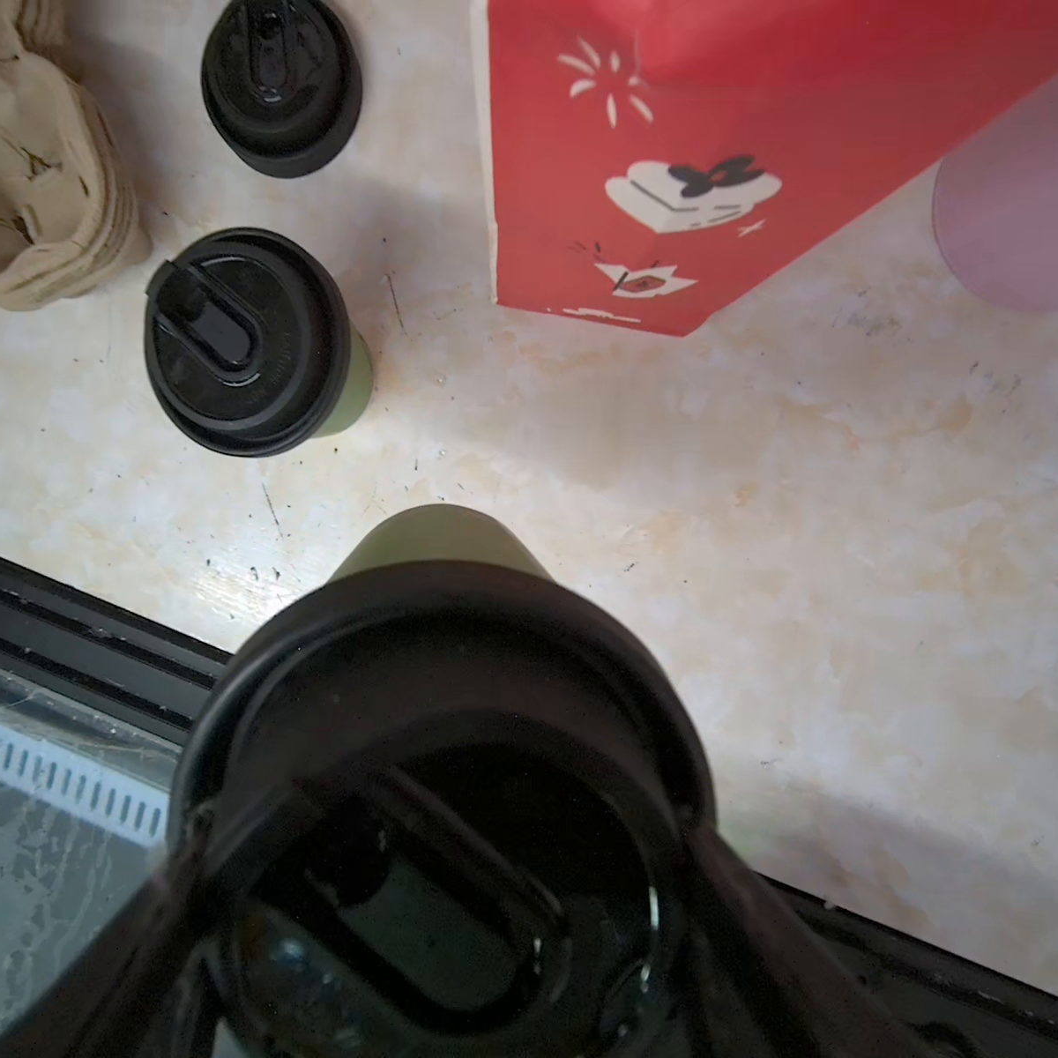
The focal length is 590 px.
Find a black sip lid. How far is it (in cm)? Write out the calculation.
Position in the image: (283, 75)
Opposite edges: (203, 89), (361, 89)
Size in the image = 361 - 203 = 158 px
Physical size ≈ 8.6 cm
Distance = focal length * physical size / size in the image = 590 * 8.6 / 158 = 32.1 cm
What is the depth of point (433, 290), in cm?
34.7
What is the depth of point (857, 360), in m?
0.322
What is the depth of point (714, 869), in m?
0.078
